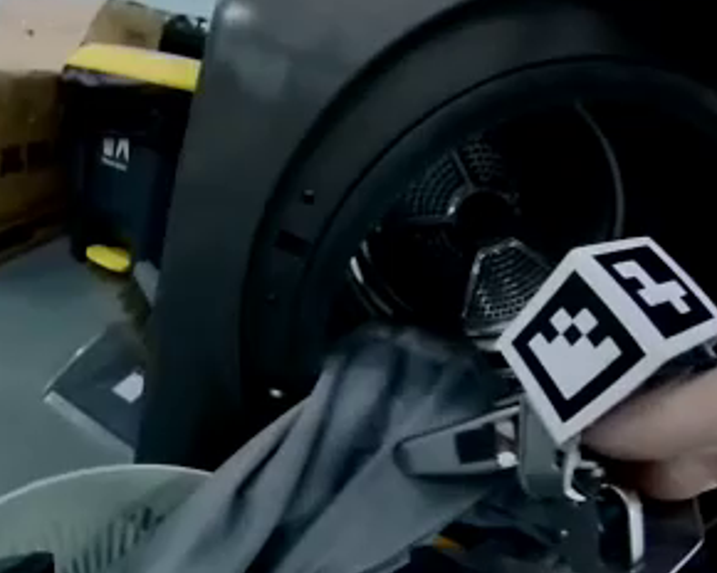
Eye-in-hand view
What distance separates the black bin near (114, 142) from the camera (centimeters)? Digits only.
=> 69.3
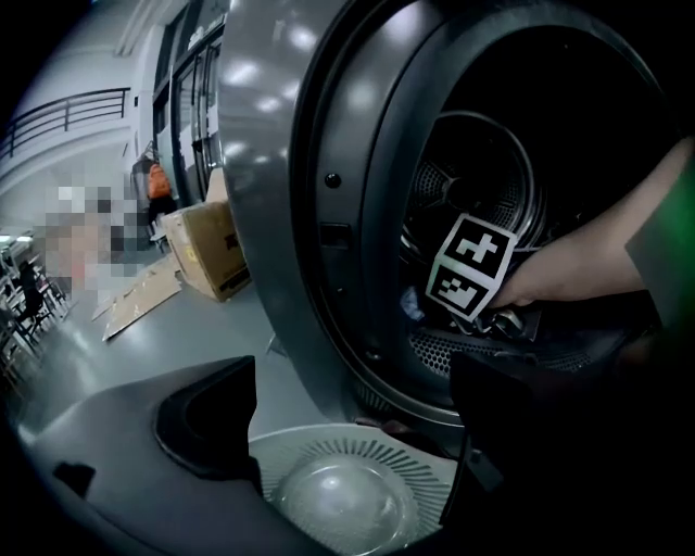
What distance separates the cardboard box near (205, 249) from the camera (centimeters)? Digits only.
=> 59.6
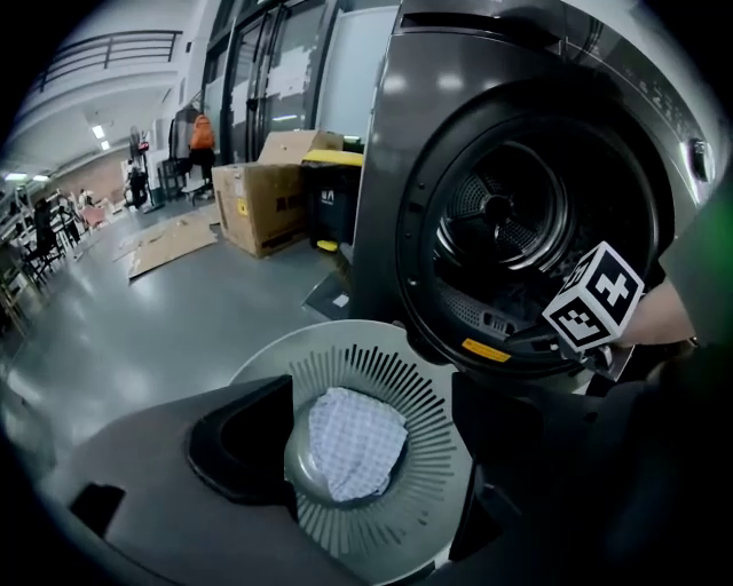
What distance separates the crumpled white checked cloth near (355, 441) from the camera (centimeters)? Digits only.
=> 31.2
